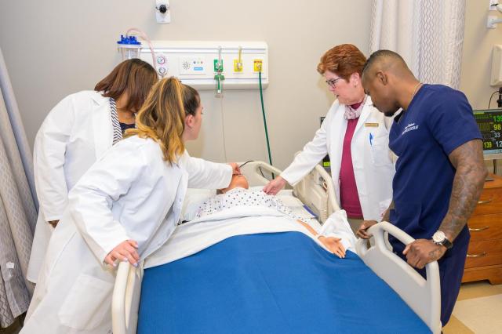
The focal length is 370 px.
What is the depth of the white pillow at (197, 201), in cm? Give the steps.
Edges: (210, 189), (180, 222)
Physical size: about 27.9 cm
Size in the image = sqrt((210 - 180)^2 + (222 - 189)^2) = 45 px
Depth = focal length * physical size / size in the image = 370 * 27.9 / 45 = 229.4 cm
